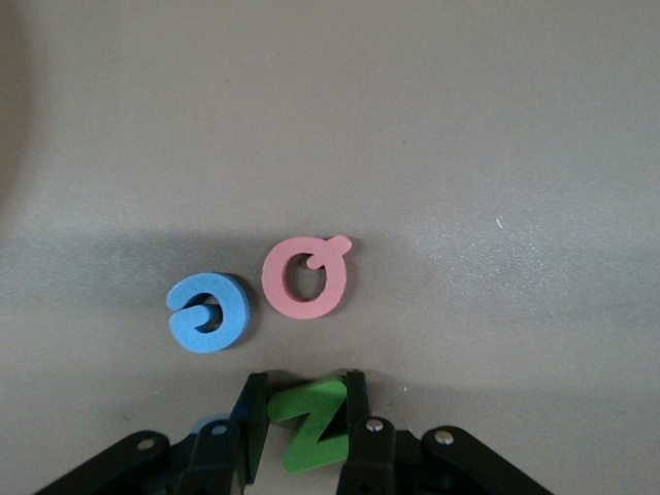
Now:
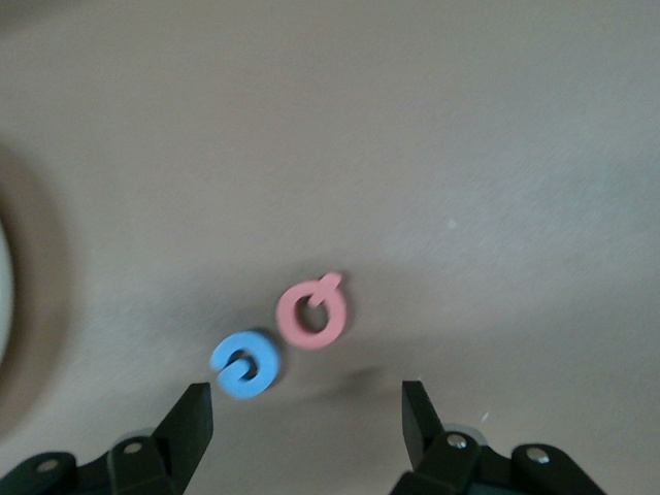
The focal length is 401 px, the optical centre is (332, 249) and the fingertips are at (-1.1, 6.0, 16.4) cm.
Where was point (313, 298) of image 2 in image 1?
[312, 259]
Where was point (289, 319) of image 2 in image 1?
[275, 275]
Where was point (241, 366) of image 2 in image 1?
[202, 313]
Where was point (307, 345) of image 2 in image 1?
[289, 313]
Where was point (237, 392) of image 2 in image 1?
[189, 342]
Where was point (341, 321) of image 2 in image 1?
[337, 296]
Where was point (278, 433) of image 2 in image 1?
[224, 404]
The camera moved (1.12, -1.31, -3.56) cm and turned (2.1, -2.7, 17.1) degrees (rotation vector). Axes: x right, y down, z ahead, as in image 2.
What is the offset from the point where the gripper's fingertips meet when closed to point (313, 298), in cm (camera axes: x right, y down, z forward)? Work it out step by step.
Same point in image 1: (312, 259)
Lens distortion: small
Without the rotation = (312, 259) rotated by (-2.1, 2.7, -17.1) degrees = (337, 276)
Parallax in x = 337 - 313 = 24 px
Pixels from centre = 337 - 332 = 5 px
Depth = (focal length * move right - pixels from centre * move ahead) / parallax = (401 * 1.12 - 5 * (-3.56)) / 24 = (449.12 - (-17.8)) / 24 = 466.92 / 24 = 19.5 cm
Right of the camera = (x - centre x) * depth / focal length = (313 - 332) * 19.5 / 401 = -0.9 cm
Down from the camera = (y - centre y) * depth / focal length = (298 - 249) * 19.5 / 401 = 2.4 cm
Offset = (right, down, depth) - fingertips = (-0.9, 2.4, 19.5) - (-1.1, 6.0, 16.4) = (0.2, -3.6, 3.1) cm
Between the fingers? no
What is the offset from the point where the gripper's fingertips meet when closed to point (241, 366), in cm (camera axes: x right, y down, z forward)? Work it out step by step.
Same point in image 1: (202, 313)
Lens distortion: small
Without the rotation = (202, 313) rotated by (-2.1, 2.7, -17.1) degrees = (248, 360)
Parallax in x = 248 - 241 = 7 px, too small to triangulate
Depth ~ 19.6 cm
Right of the camera = (x - centre x) * depth / focal length = (241 - 332) * 19.6 / 401 = -4.4 cm
Down from the camera = (y - centre y) * depth / focal length = (366 - 249) * 19.6 / 401 = 5.7 cm
Offset = (right, down, depth) - fingertips = (-4.4, 5.7, 19.6) - (-1.1, 6.0, 16.4) = (-3.3, -0.3, 3.2) cm
Between the fingers? no
